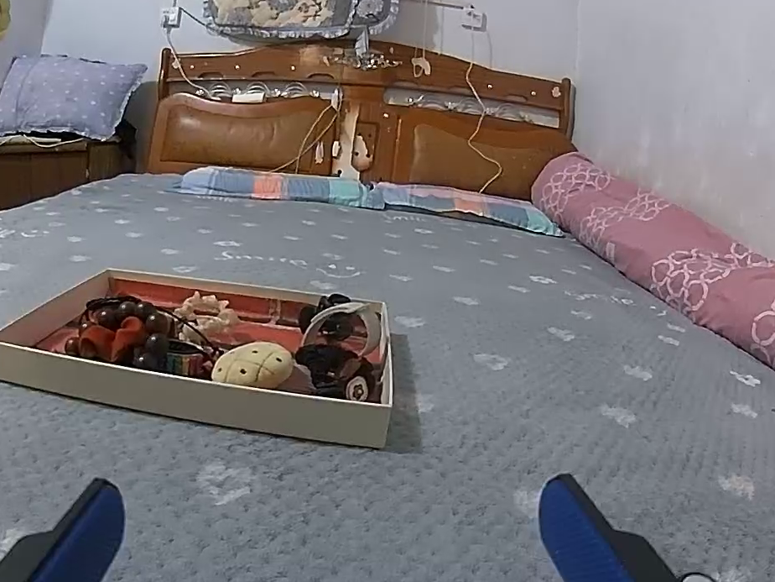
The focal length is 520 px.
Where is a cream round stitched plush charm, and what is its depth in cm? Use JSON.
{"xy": [254, 363], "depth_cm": 37.6}
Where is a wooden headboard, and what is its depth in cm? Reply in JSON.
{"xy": [413, 124], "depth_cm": 195.9}
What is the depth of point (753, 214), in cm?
85.1
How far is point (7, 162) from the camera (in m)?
1.82
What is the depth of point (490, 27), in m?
1.88
